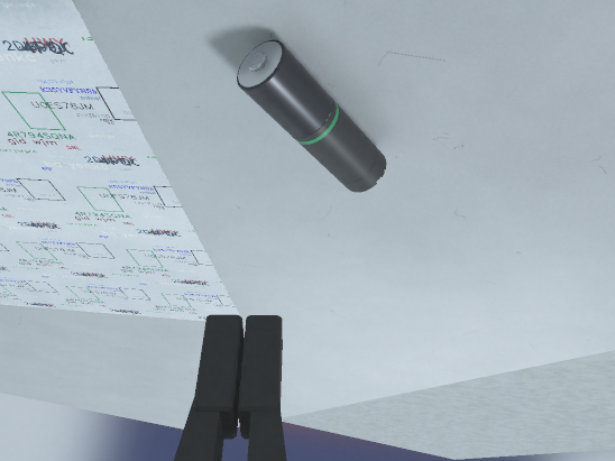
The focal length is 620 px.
Find the depth of the battery located at (310, 116). (in centimetres) Answer in a sentence.
=> It's 15.0 cm away.
Find the depth of the spot at pixel (271, 27). (in centimetres) Tell me briefly.
=> 14.3 cm.
Which one is farther, camera-wise: the spot at pixel (496, 280) or the spot at pixel (464, 74)? Answer in a sentence.
=> The farther one is the spot at pixel (496, 280).
Between the spot at pixel (464, 74) and the battery located at (310, 116), what's the distance in centimetres? Tell me briefly.
=> Best guess: 3.9 cm.
